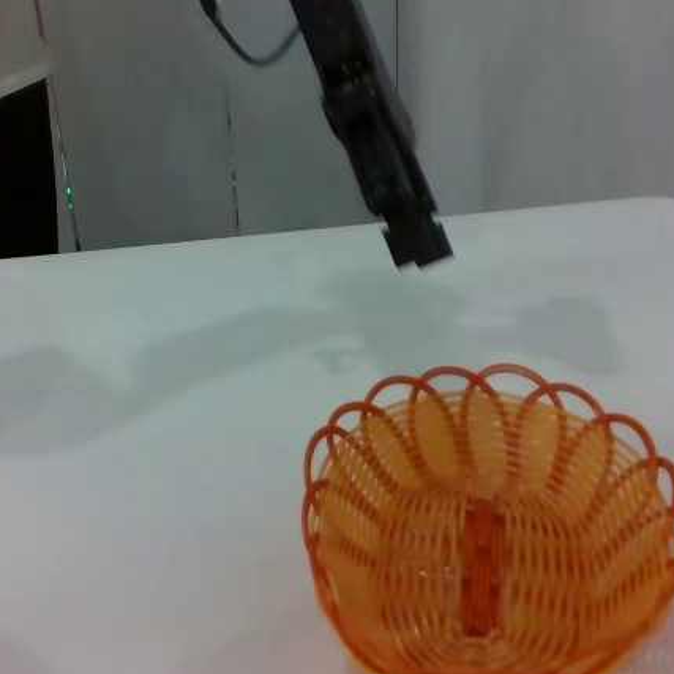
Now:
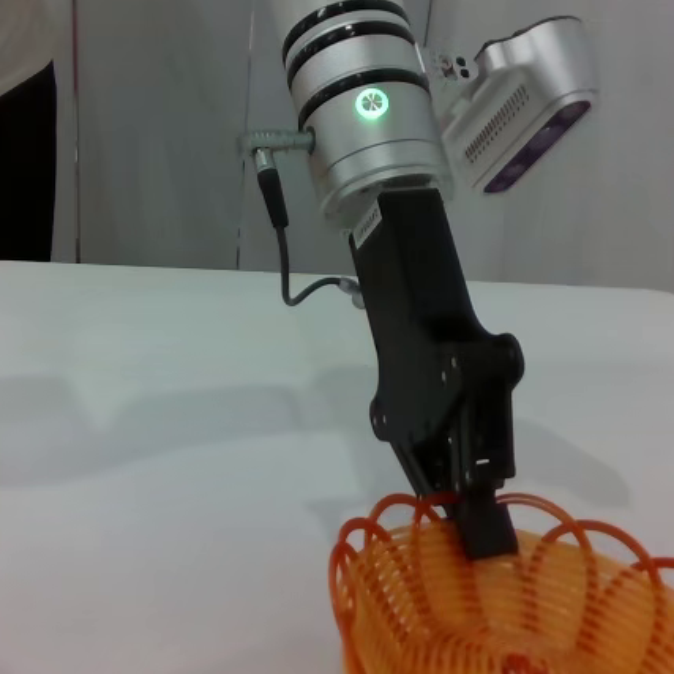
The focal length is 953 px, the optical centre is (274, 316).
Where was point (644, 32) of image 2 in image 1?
out of view
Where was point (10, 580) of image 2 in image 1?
out of view
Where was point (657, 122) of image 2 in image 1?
[631, 18]
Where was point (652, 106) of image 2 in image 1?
[624, 2]
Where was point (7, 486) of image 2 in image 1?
out of view
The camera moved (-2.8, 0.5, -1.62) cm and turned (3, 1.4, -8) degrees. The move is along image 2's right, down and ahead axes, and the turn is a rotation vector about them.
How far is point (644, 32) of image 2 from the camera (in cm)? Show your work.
Same point in image 1: out of view, so can't triangulate
Estimated depth ≈ 93.7 cm
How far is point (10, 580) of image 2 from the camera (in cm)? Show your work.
Same point in image 1: out of view, so can't triangulate
Estimated depth ≈ 40.2 cm
